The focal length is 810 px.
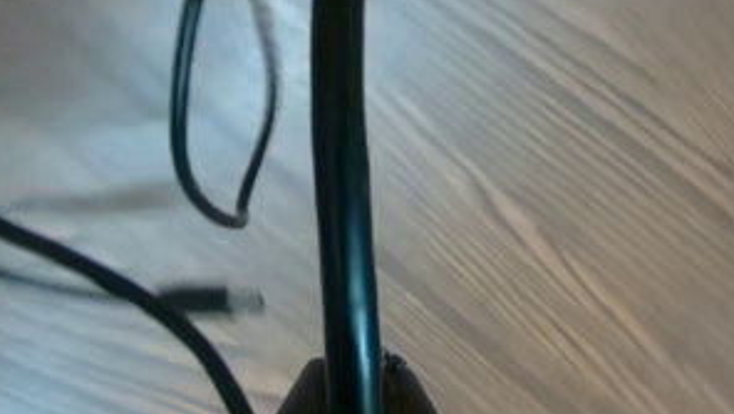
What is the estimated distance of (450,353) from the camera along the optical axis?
0.504m

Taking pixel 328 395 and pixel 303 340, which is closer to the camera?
pixel 328 395

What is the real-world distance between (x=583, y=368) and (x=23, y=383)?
340 mm

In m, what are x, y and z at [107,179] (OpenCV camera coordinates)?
(-0.131, -0.014, 0.408)

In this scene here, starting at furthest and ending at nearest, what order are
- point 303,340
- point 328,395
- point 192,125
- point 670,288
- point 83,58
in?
point 670,288, point 303,340, point 192,125, point 83,58, point 328,395

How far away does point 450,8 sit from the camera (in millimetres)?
445

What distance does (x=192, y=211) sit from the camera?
1.403 ft

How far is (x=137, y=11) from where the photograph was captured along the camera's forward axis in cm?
39.1

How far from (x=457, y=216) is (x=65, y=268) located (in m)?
0.218

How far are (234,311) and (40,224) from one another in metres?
0.112

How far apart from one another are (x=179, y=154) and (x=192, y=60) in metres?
0.049

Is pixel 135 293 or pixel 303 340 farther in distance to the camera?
pixel 303 340

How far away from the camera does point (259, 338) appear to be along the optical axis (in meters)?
0.459

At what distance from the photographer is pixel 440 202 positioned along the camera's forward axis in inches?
18.69

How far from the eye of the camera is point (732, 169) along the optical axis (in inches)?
21.36

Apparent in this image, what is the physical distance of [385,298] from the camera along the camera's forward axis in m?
0.479

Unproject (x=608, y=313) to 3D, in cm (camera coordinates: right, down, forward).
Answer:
(15.9, 6.9, 53.8)

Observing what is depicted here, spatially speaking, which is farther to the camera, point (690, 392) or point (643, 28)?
point (690, 392)

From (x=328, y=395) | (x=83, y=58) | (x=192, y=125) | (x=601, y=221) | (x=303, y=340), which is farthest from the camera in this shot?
(x=601, y=221)

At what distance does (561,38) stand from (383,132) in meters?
0.124

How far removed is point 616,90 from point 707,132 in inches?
3.17

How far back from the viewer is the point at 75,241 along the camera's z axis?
0.412 m

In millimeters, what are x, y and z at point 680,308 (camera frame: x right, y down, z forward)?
(214, 68, 557)
